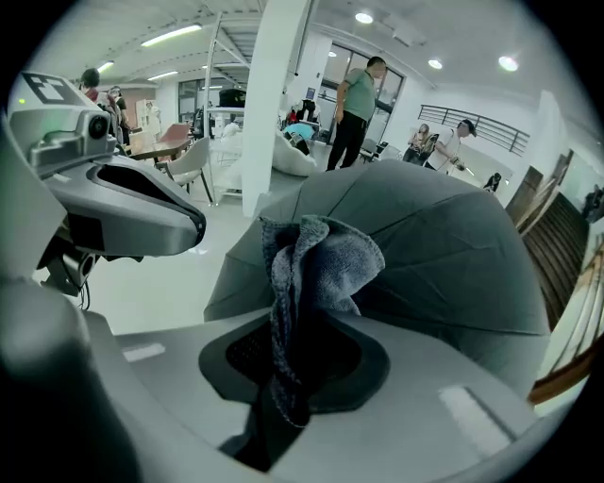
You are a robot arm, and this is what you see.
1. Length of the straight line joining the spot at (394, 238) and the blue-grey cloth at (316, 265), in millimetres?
Around 94 mm.
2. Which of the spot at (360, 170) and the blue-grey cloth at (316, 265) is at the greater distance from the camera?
My answer is the spot at (360, 170).
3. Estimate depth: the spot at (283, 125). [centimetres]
Around 460.6 cm.
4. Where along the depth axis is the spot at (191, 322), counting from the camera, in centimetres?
It's about 78.3 cm away.
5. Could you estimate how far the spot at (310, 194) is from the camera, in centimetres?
Roughly 26.0 cm.
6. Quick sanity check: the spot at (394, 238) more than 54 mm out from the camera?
Yes
